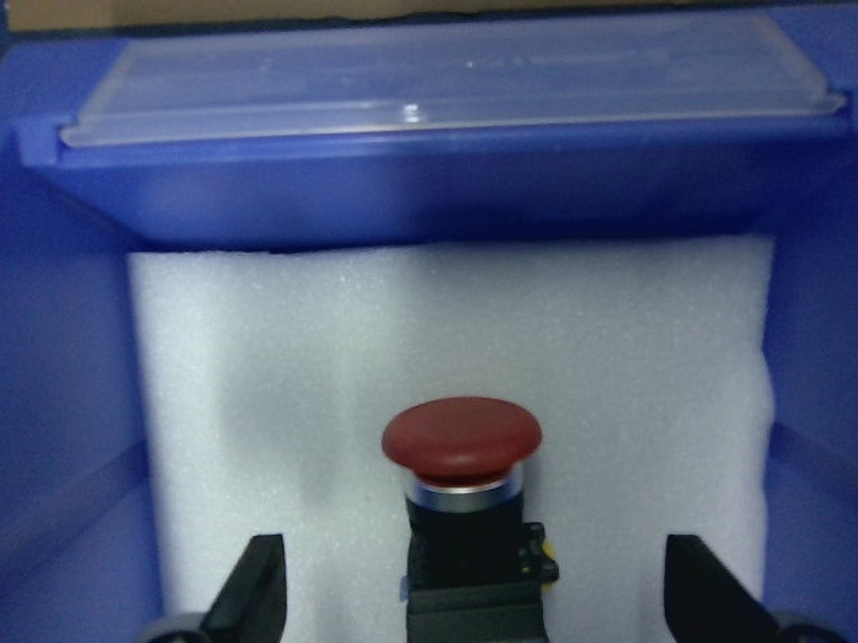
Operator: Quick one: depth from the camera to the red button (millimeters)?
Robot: ~140 millimeters
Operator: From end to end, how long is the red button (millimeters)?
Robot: ~37 millimeters
